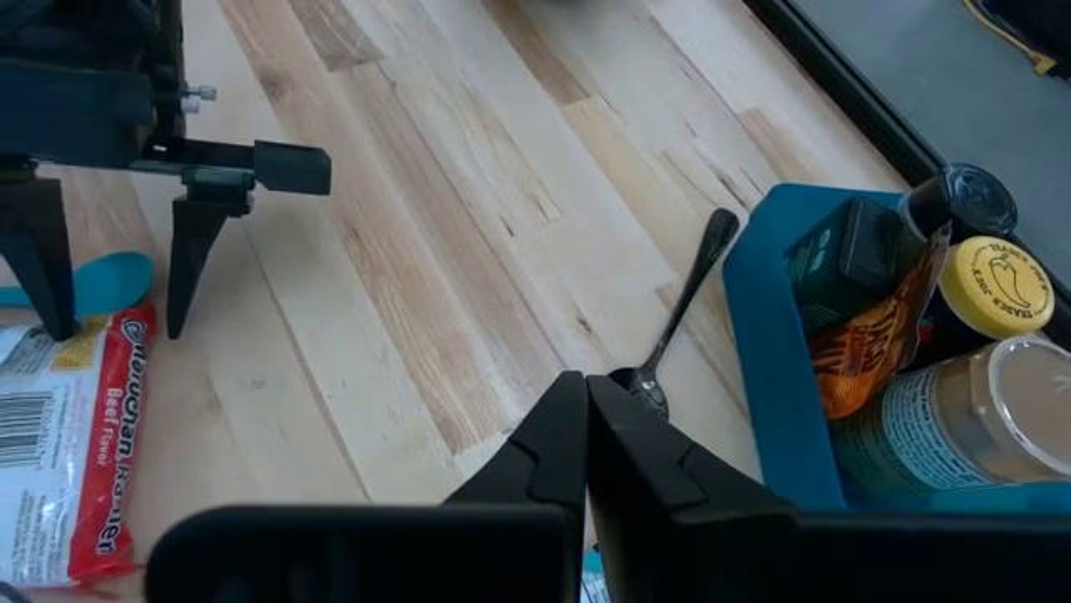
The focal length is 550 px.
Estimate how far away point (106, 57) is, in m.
0.183
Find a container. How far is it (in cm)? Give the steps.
Position in the image: (964, 426)
Edges: (947, 363), (960, 488)
Size in the image = sqrt((960 - 947)^2 + (488 - 363)^2) = 126 px
True size: about 5.6 cm
Distance = focal length * true size / size in the image = 550 * 5.6 / 126 = 24.4 cm
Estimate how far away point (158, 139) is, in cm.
23.4
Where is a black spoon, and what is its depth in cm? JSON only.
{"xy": [638, 379], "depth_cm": 30.0}
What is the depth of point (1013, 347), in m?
0.230
